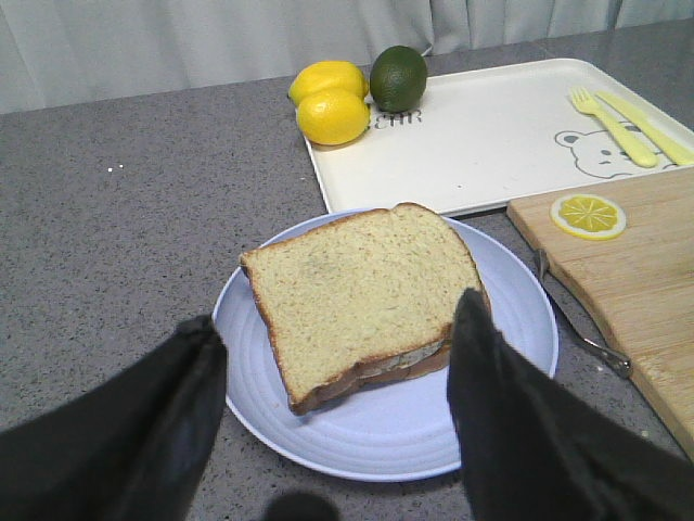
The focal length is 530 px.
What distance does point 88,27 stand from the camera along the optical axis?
635mm

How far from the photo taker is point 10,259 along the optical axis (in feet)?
1.517

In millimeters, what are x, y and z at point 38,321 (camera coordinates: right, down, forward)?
(-233, 64, 404)

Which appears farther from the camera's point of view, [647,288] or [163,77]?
[163,77]

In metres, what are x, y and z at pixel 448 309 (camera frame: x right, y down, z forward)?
(0.061, 0.045, 0.324)

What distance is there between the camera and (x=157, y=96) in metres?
0.702

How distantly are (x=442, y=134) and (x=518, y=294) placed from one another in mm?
262

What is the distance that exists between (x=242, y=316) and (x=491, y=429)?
0.981ft

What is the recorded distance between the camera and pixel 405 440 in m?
0.312

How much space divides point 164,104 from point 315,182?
27.8 centimetres

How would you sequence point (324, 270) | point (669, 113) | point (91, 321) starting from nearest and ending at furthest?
1. point (324, 270)
2. point (91, 321)
3. point (669, 113)

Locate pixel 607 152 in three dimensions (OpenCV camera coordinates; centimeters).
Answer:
(25.9, -8.4, 53.5)

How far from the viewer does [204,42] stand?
0.682 metres

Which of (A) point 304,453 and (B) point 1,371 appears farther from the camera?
(B) point 1,371

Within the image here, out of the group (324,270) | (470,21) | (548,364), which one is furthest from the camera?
(470,21)

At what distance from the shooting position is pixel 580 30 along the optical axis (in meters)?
0.797

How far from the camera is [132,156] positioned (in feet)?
1.922

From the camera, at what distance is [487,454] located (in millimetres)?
95

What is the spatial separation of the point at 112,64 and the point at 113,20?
0.056m

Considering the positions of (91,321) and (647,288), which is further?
(91,321)

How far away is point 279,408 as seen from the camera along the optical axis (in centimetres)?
32.6

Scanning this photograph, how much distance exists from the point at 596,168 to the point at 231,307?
14.52 inches

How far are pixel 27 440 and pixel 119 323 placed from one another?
35.7 cm
